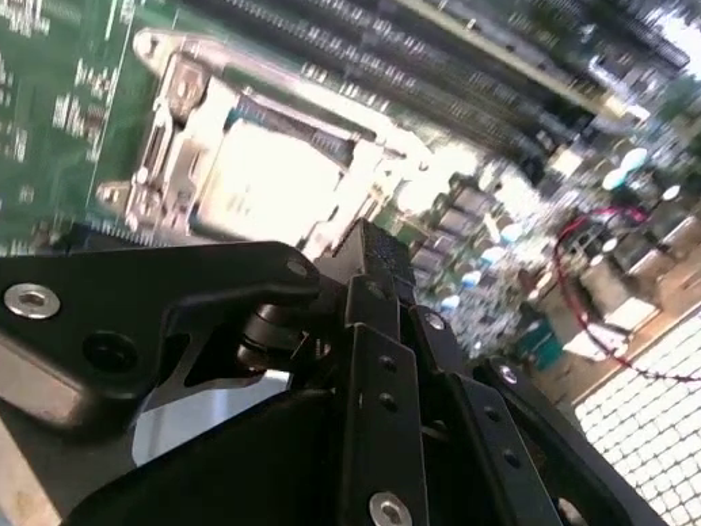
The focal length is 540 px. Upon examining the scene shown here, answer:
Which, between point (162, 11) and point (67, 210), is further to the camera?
point (67, 210)

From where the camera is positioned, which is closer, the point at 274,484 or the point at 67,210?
the point at 274,484

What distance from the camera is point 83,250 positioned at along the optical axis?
18.8 centimetres

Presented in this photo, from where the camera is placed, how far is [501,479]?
0.244 feet

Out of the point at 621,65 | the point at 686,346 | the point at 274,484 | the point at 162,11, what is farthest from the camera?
the point at 686,346

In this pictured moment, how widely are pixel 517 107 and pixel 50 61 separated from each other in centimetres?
14.4

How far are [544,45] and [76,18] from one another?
0.449ft

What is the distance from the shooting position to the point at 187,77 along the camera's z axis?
6.22 inches

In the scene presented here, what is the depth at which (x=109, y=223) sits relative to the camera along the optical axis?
194mm

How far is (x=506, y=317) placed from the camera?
251 millimetres

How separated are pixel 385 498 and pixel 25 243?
18.4 centimetres

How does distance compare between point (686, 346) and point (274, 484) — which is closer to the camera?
point (274, 484)

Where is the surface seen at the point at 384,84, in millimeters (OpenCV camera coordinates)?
(11, -56, 169)

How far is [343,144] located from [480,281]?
0.306 feet

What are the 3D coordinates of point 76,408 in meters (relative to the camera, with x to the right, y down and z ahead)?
(-0.033, 0.018, 0.064)

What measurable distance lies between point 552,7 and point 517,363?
0.170 m

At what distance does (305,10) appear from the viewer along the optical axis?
0.494 feet

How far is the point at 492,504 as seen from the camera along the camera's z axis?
0.071 meters

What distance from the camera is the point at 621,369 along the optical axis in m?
0.227

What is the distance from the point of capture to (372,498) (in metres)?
0.063

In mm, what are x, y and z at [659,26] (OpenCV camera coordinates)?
(97, -74, 167)

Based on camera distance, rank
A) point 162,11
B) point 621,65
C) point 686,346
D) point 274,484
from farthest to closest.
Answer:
point 686,346 > point 621,65 > point 162,11 > point 274,484

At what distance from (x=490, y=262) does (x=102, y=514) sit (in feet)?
0.623
